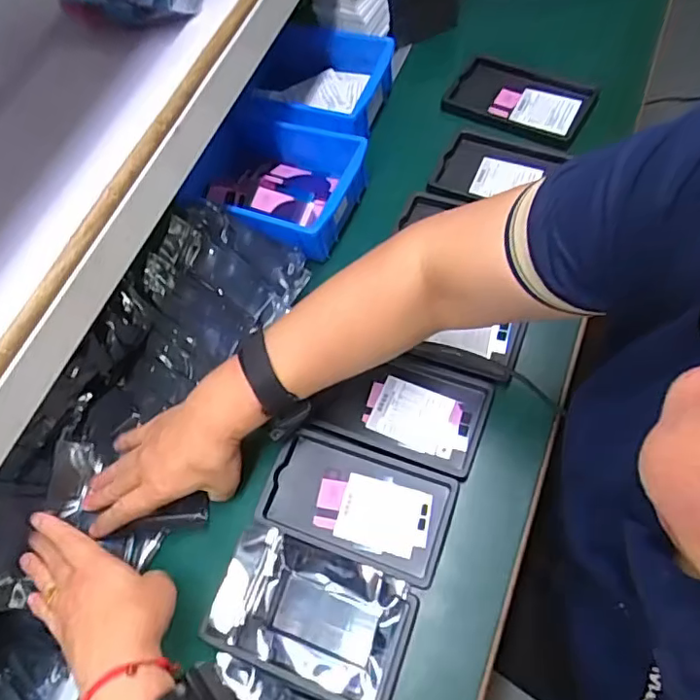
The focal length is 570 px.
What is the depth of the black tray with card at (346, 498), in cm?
50.0
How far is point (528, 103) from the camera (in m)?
0.67
